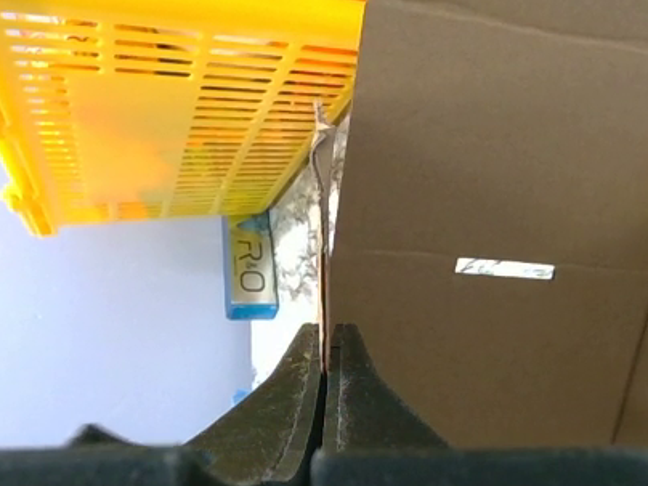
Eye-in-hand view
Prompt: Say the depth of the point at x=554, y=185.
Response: Roughly 0.173 metres from the viewpoint.

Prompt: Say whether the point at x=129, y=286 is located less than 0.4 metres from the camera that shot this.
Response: no

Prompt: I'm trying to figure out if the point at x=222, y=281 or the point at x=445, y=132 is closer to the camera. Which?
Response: The point at x=445, y=132, I think.

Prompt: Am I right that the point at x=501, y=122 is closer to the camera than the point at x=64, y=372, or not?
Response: yes

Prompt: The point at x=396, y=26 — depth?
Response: 0.149 metres or so.

